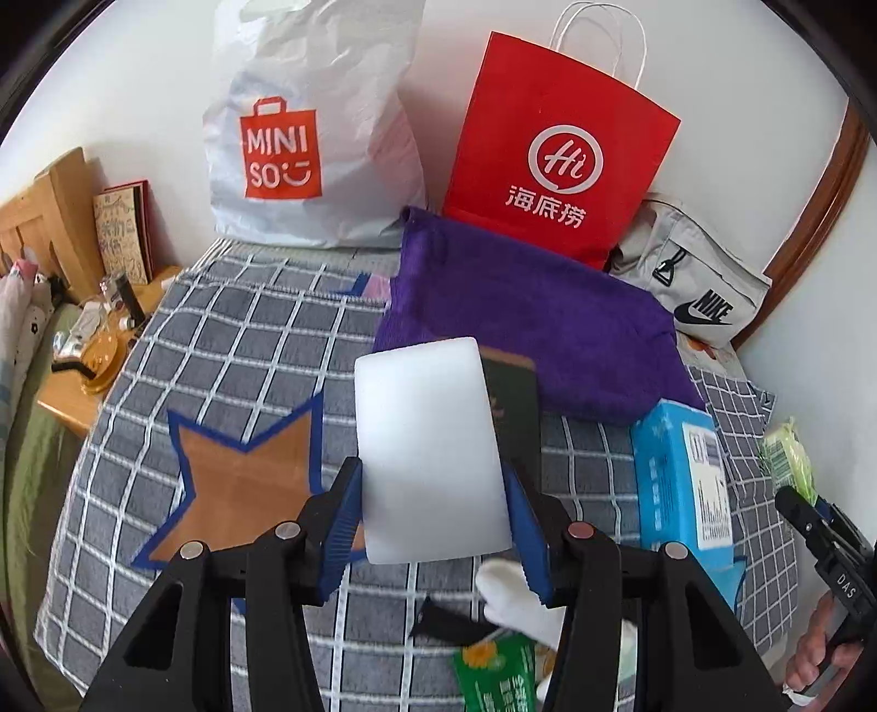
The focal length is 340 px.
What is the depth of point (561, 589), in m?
0.062
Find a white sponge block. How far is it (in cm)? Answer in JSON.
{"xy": [433, 493], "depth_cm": 10.7}
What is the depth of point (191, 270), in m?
0.277
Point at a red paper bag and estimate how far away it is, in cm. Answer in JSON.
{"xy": [562, 151], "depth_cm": 27.6}
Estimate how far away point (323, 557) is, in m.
0.068
